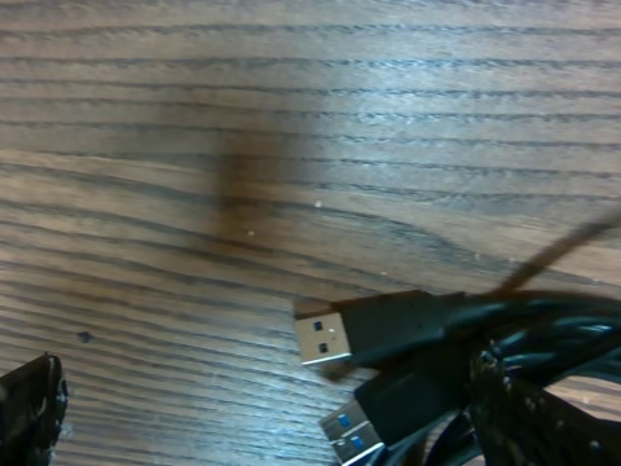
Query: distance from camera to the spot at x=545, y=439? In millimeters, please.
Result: 75
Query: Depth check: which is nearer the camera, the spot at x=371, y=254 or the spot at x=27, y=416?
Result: spot at x=27, y=416
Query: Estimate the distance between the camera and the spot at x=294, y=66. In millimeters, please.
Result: 107
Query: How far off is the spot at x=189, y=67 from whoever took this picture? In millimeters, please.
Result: 106
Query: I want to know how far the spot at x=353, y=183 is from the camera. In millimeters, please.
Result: 113
